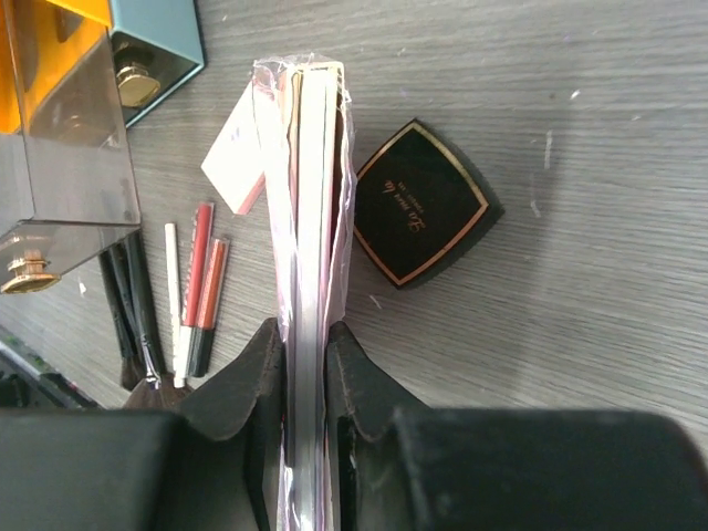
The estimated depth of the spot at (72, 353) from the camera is 0.463 m.
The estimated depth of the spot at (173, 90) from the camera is 0.365 m.
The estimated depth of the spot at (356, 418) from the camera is 0.071 m.
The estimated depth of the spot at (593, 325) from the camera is 0.210 m.
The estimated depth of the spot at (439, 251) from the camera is 0.227 m.
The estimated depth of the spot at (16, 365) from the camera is 0.532 m.
